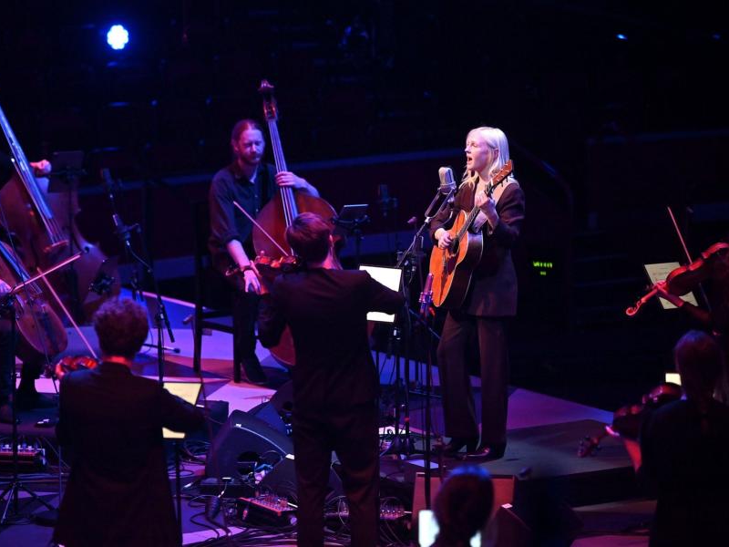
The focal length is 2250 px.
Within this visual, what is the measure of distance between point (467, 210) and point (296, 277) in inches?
102

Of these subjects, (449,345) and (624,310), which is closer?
(449,345)

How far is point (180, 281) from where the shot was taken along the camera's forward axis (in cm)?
2172

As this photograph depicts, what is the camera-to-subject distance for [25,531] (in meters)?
10.3

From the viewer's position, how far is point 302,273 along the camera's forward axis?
27.8 ft

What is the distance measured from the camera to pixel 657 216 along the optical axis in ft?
71.1

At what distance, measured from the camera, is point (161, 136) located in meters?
22.0

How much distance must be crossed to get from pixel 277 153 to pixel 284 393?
4.78ft

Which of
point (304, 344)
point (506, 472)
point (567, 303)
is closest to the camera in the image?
point (304, 344)

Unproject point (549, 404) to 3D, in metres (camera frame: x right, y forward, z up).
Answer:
(1.12, 13.63, -0.79)

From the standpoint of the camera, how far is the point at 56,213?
1407 centimetres

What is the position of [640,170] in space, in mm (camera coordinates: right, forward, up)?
(2730, 22265, 1015)

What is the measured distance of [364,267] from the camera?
11.3m

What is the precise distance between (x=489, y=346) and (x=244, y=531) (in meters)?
1.54

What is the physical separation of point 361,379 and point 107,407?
144 centimetres

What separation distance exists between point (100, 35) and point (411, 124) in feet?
13.4

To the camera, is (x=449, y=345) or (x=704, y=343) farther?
(x=449, y=345)

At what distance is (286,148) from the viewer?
75.8ft

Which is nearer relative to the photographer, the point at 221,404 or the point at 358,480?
the point at 358,480

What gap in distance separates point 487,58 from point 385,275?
47.4 ft

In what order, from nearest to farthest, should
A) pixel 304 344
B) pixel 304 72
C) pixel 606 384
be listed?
pixel 304 344 < pixel 606 384 < pixel 304 72

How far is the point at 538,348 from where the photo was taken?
17796 mm

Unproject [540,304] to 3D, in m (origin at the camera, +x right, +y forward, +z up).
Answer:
(1.52, 19.42, -0.26)
